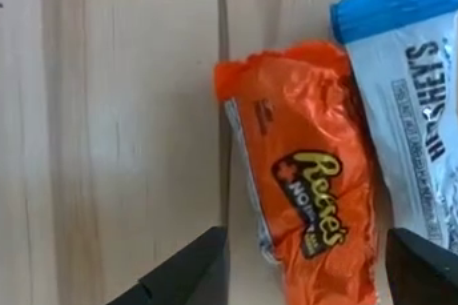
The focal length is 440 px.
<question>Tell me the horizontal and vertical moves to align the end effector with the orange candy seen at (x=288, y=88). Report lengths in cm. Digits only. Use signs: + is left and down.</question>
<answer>(0.8, -3.9)</answer>
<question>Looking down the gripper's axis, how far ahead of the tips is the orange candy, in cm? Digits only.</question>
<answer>1.0</answer>
